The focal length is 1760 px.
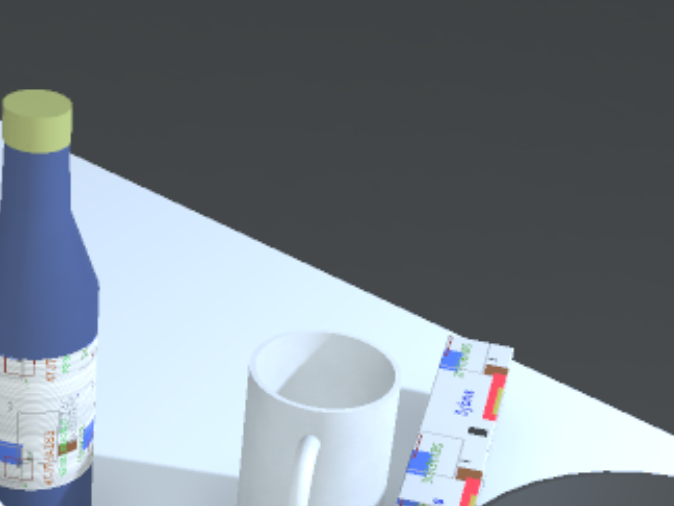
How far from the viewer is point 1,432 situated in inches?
33.38

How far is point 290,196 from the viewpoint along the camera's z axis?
281.7 centimetres

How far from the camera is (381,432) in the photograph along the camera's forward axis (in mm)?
860

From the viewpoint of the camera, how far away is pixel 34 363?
2.714 feet

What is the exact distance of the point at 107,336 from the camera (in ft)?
3.49

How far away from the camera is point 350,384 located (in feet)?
2.99

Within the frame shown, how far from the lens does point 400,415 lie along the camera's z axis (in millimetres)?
1022
